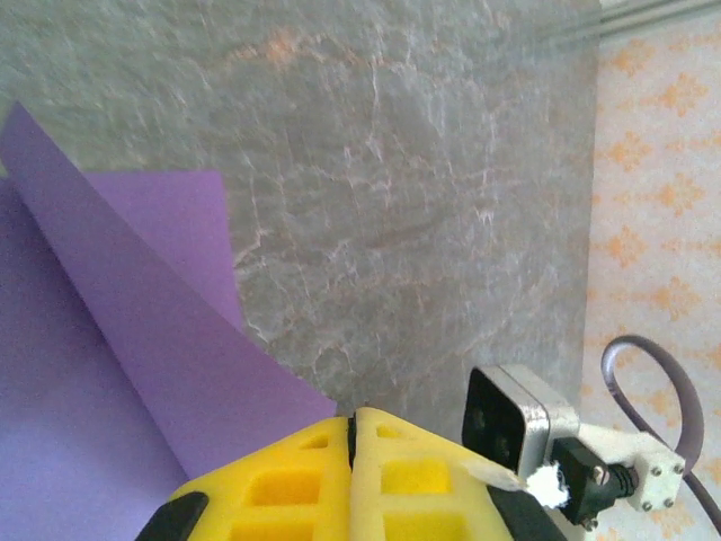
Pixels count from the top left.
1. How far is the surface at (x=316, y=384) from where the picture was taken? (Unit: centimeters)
19.3 centimeters.
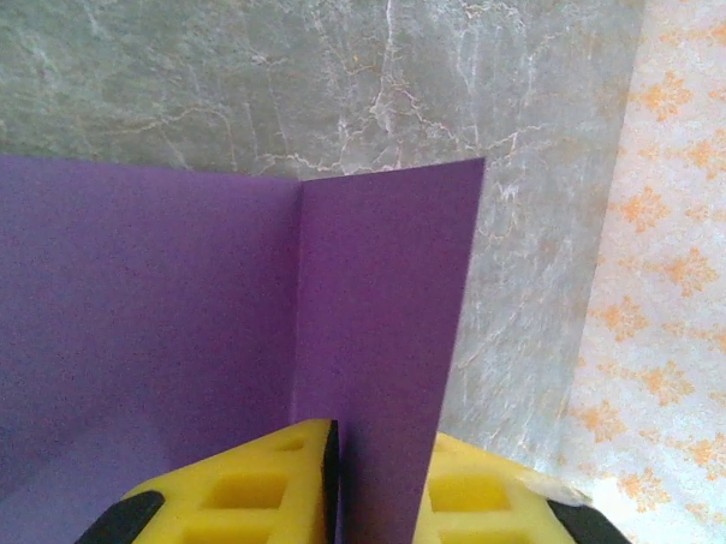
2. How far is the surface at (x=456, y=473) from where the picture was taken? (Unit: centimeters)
7.1 centimeters.
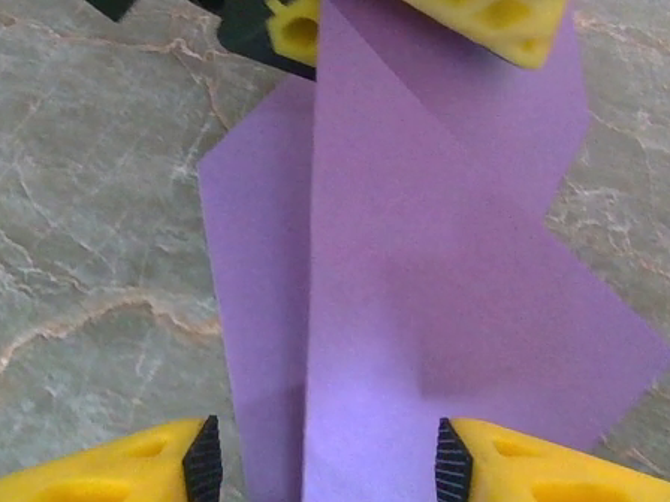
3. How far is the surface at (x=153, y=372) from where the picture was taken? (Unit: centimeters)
14.3 centimeters.
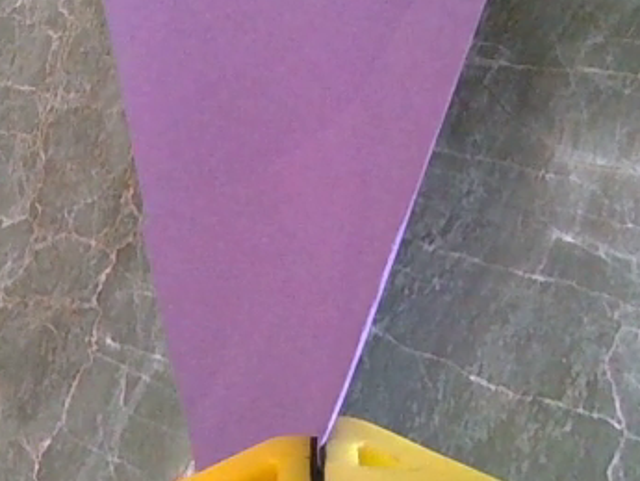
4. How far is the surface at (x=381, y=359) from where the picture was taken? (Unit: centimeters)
12.5 centimeters.
